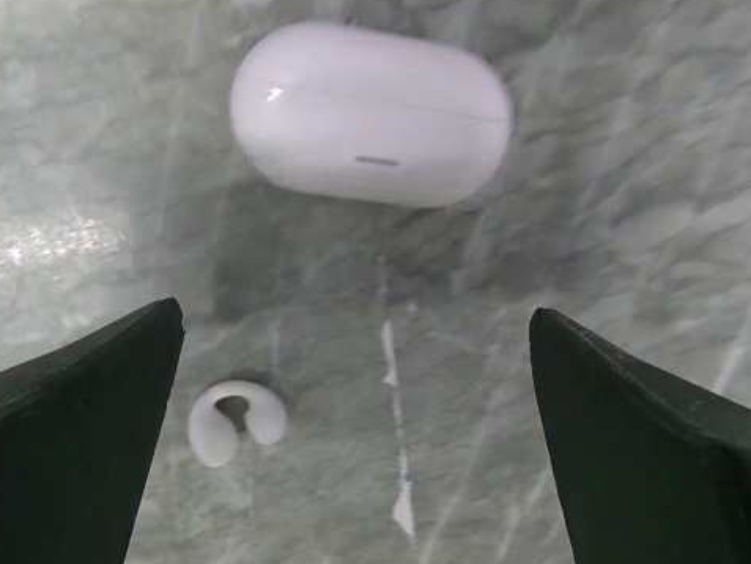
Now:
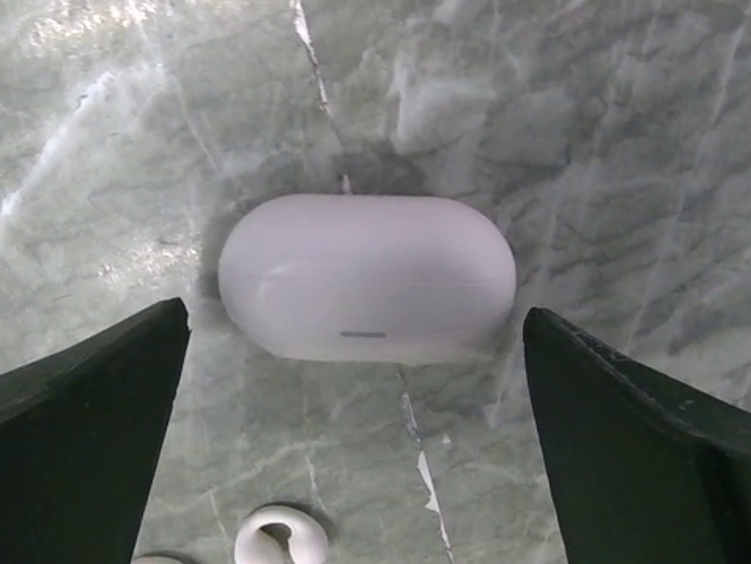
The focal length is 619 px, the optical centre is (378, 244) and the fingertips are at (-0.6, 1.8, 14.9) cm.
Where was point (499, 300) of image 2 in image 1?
[497, 141]
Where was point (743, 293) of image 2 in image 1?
[672, 173]
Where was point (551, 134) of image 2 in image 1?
[540, 5]
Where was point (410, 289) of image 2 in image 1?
[426, 118]
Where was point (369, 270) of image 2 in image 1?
[391, 95]
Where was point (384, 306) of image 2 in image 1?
[403, 130]
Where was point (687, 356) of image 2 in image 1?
[624, 229]
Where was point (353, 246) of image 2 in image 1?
[377, 72]
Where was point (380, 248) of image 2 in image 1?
[401, 76]
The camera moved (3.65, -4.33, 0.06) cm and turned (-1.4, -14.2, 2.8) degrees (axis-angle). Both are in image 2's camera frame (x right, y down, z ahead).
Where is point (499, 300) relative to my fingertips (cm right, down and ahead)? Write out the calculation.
Same point in image 1: (497, 141)
Lens distortion: small
Corrected for the turn = (497, 141) rotated by (1.4, 14.2, -2.8) degrees = (662, 106)
Disparity in y = 106 - 300 = -194 px
Pixels from centre = 106 - 244 = -138 px
Depth = (focal length * move down - pixels from centre * move ahead) / disparity = (619 * (-4.33) - (-138) * 0.06) / (-194) = (-2680.27 - (-8.28)) / (-194) = -2671.99 / (-194) = 13.8 cm
Right of the camera = (x - centre x) * depth / focal length = (499 - 378) * 13.8 / 619 = 2.7 cm
Down from the camera = (y - centre y) * depth / focal length = (300 - 244) * 13.8 / 619 = 1.2 cm
Offset = (right, down, depth) - fingertips = (2.7, 1.2, 13.8) - (-0.6, 1.8, 14.9) = (3.3, -0.6, -1.1) cm
Between the fingers? maybe
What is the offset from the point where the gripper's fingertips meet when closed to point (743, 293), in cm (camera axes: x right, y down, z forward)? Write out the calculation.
Same point in image 1: (672, 173)
Lens distortion: small
Corrected for the turn = (672, 173) rotated by (1.4, 14.2, -2.8) degrees = (887, 123)
Disparity in y = 123 - 293 = -170 px
Pixels from centre = 123 - 244 = -121 px
Depth = (focal length * move down - pixels from centre * move ahead) / disparity = (619 * (-4.33) - (-121) * 0.06) / (-170) = (-2680.27 - (-7.26)) / (-170) = -2673.01 / (-170) = 15.7 cm
Right of the camera: about 9.4 cm
Down from the camera: about 1.3 cm
Offset = (right, down, depth) - fingertips = (9.4, 1.3, 15.7) - (-0.6, 1.8, 14.9) = (10.0, -0.5, 0.8) cm
Between the fingers? no
